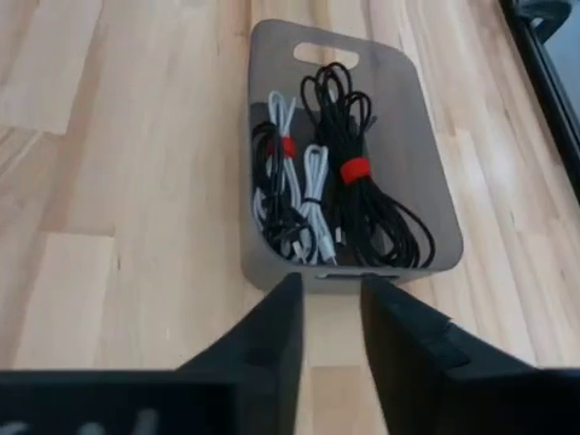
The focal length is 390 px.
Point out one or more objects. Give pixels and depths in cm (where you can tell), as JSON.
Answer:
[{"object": "tray", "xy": [436, 207], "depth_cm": 27.8}, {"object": "cables", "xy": [315, 174]}]

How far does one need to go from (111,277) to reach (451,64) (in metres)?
0.452

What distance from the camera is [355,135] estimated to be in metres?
0.318

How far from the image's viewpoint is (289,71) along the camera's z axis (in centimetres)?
32.7

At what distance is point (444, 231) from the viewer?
26.5 centimetres

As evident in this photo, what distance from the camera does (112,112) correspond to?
0.312m

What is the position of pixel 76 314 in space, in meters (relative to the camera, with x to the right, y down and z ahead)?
(-0.131, 0.060, 0.243)

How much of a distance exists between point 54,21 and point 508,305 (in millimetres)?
465

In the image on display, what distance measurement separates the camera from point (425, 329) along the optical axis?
2.79 inches

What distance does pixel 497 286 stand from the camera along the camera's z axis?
0.353 metres

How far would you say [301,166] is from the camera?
1.110 feet

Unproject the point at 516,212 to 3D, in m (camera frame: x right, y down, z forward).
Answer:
(0.238, -0.006, 0.404)

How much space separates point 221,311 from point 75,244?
0.347ft

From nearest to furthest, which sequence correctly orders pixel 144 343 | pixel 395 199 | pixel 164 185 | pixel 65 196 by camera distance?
pixel 144 343
pixel 65 196
pixel 164 185
pixel 395 199

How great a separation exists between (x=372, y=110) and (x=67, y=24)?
27.4 centimetres

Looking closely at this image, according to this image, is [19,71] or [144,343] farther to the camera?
[19,71]

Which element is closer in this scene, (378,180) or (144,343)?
(144,343)

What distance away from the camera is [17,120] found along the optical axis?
286mm
